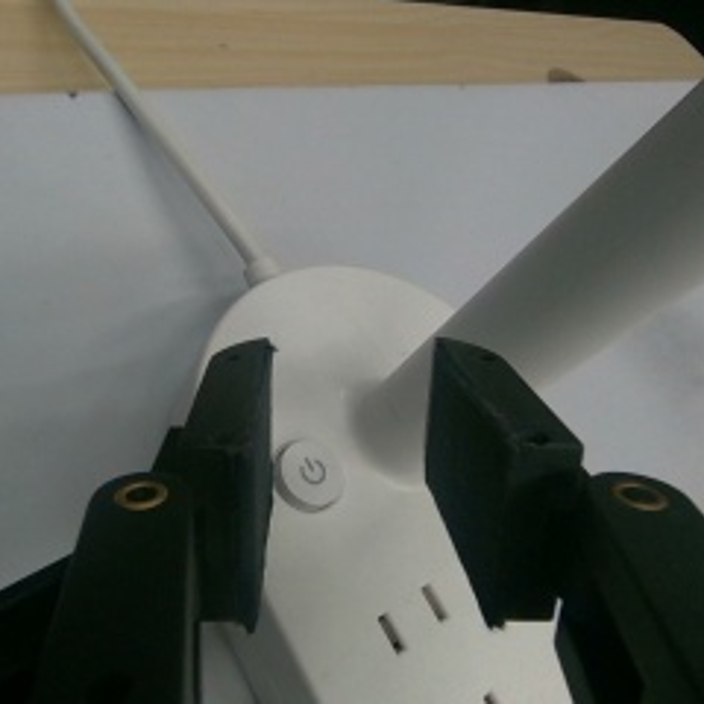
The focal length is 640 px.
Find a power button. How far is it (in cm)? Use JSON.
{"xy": [312, 476], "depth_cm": 13.7}
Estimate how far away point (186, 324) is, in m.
0.18
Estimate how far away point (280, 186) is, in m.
0.23
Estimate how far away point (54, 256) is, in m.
0.18
